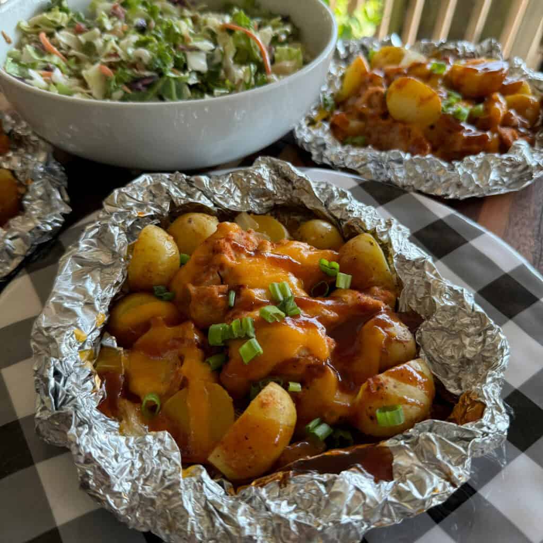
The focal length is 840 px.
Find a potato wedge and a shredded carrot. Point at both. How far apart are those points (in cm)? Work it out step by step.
Potato wedge: pixel (256, 436), depth ≈ 34.2 cm
Shredded carrot: pixel (256, 41), depth ≈ 53.7 cm
Gap across the image ≈ 21.4 cm
Depth gap = 53.7 − 34.2 = 19.5 cm
Distance = √(gap across the image² + depth gap²) = √(21.4² + 19.5²) = 29.0 cm
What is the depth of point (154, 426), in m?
0.367
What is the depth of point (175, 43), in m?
0.537
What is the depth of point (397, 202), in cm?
50.2
